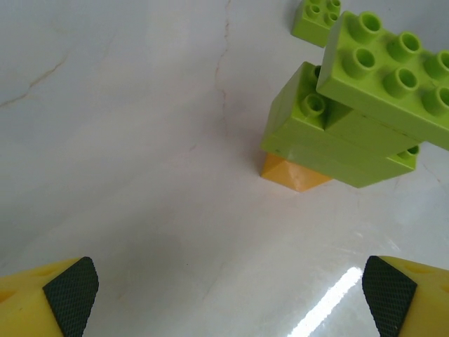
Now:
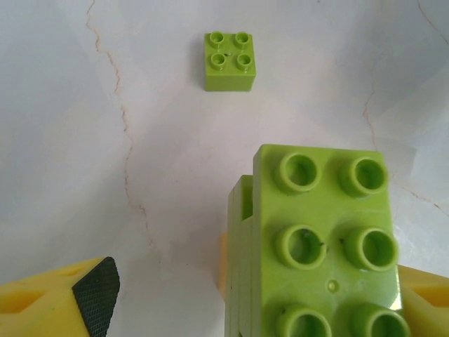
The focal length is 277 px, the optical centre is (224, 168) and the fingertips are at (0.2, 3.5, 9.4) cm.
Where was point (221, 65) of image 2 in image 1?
[315, 14]
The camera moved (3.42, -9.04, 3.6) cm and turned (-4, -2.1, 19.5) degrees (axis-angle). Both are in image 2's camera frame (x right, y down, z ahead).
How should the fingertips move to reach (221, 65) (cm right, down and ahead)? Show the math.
Match in image 1: (315, 14)
Lens distortion: small
With the camera's turn undone = (315, 14) rotated by (4, 2.1, -19.5) degrees = (267, -39)
Parallax in y = -39 - 65 = -104 px
Pixels from centre = -39 - 168 = -207 px
Depth = (focal length * move down - pixels from centre * move ahead) / parallax = (277 * (-9.04) - (-207) * 3.6) / (-104) = (-2504.08 - (-745.2)) / (-104) = -1758.88 / (-104) = 16.9 cm
Right of the camera = (x - centre x) * depth / focal length = (221 - 224) * 16.9 / 277 = -0.2 cm
Down from the camera = (y - centre y) * depth / focal length = (65 - 168) * 16.9 / 277 = -6.3 cm
From the fingertips = (right, down, depth) - fingertips = (-0.2, -6.3, 16.9) - (0.2, 3.5, 9.4) = (-0.4, -9.8, 7.5) cm
Between the fingers? no
